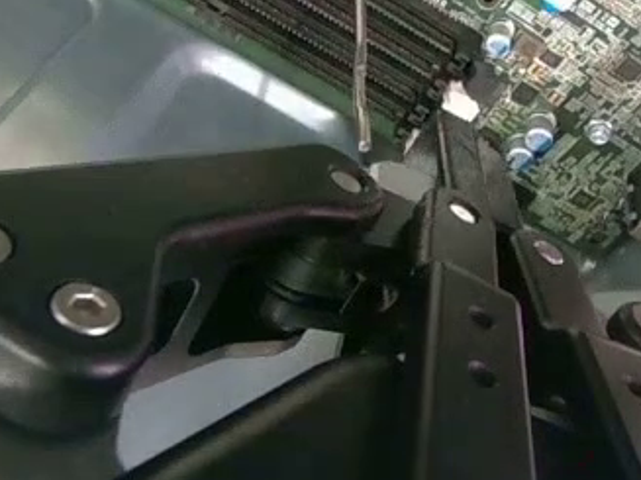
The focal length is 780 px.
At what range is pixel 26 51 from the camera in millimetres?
202

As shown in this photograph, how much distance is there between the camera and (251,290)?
0.11 m

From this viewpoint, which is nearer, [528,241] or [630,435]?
[630,435]

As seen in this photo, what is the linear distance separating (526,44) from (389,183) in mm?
101

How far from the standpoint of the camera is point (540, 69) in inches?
8.27

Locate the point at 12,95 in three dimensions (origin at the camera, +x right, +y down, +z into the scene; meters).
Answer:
(-0.073, -0.035, 0.192)

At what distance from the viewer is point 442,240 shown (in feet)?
0.35

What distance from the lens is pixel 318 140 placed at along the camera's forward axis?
0.775 ft

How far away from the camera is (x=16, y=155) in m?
0.18

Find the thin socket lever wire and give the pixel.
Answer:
[361, 26]

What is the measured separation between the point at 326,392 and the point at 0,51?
0.15 meters

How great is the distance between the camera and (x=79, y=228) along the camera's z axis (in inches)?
3.21

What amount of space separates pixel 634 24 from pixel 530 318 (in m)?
0.12

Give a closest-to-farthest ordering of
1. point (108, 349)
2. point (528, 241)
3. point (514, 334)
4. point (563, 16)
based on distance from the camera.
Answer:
1. point (108, 349)
2. point (514, 334)
3. point (528, 241)
4. point (563, 16)

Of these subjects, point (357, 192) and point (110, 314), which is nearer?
point (110, 314)

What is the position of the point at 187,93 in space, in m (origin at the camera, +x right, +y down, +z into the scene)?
(-0.037, -0.042, 0.222)

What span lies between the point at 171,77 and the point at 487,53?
88 millimetres

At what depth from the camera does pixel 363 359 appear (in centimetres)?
8.8
